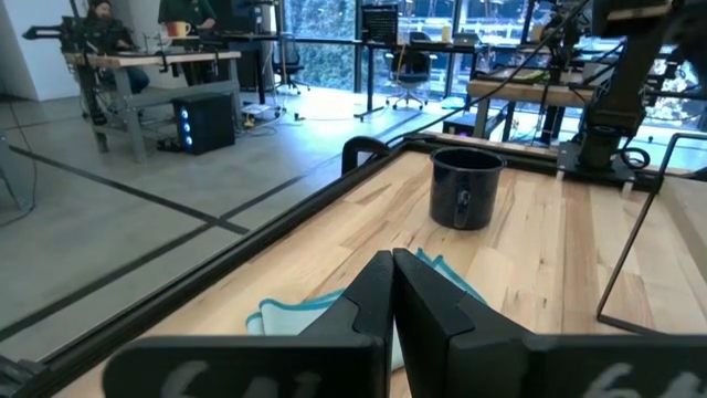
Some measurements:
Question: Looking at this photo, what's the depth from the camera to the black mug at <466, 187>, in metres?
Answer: About 0.467 m.

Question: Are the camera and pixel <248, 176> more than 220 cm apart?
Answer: Yes.

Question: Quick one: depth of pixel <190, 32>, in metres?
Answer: About 3.278 m.

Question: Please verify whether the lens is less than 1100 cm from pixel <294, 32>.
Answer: Yes.

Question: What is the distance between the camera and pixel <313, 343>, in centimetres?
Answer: About 3.5 cm.

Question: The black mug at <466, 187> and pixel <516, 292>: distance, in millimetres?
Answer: About 147 mm.

